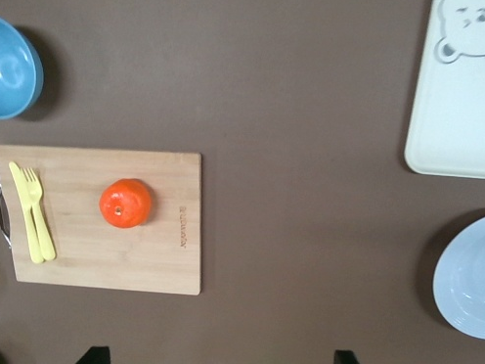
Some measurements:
Q1. Is a small leftward camera yaw a good way to centre the orange seen at (x=124, y=201)?
A1. Yes.

Q2. If the hand sits mid-frame, which side of it, left or right, has more room to spare because of the orange seen at (x=124, y=201)?
A2. Right.

